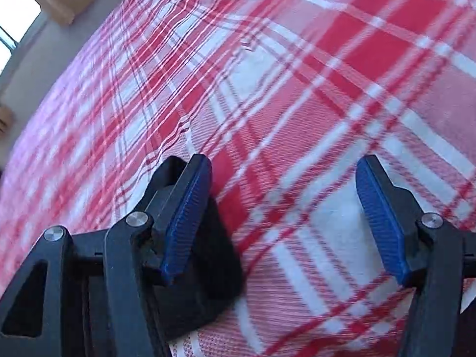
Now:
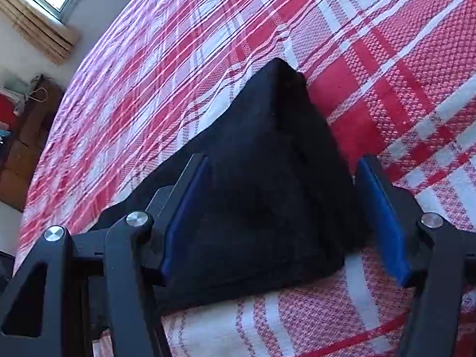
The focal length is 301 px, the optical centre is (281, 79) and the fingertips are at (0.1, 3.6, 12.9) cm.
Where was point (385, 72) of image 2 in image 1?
[252, 159]
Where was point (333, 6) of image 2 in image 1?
[220, 99]
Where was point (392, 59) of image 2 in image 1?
[257, 148]
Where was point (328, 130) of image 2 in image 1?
[217, 208]
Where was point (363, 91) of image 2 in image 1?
[238, 175]
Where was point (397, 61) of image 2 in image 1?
[261, 150]
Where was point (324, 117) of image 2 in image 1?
[213, 197]
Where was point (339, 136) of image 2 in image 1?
[223, 212]
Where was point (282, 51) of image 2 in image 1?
[184, 142]
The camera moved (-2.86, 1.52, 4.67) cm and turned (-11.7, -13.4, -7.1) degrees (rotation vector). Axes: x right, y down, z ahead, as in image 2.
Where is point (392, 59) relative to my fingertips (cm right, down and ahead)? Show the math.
In image 1: (257, 148)
Lens distortion: too large to triangulate
Estimated depth ≈ 14.1 cm
Right of the camera ≈ 5.5 cm
Down from the camera ≈ -1.0 cm
From the fingertips = (right, down, depth) - fingertips = (5.5, -1.0, 14.1) - (0.1, 3.6, 12.9) = (5.4, -4.6, 1.2) cm
Between the fingers? no
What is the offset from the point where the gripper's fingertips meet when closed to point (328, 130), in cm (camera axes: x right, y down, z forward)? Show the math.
In image 1: (217, 208)
Lens distortion: too large to triangulate
Estimated depth ≈ 13.8 cm
Right of the camera = (x - centre x) · depth / focal length = (328 - 281) · 13.8 / 301 = 2.2 cm
Down from the camera = (y - centre y) · depth / focal length = (130 - 79) · 13.8 / 301 = 2.3 cm
From the fingertips = (right, down, depth) - fingertips = (2.2, 2.3, 13.8) - (0.1, 3.6, 12.9) = (2.1, -1.3, 0.9) cm
Between the fingers? maybe
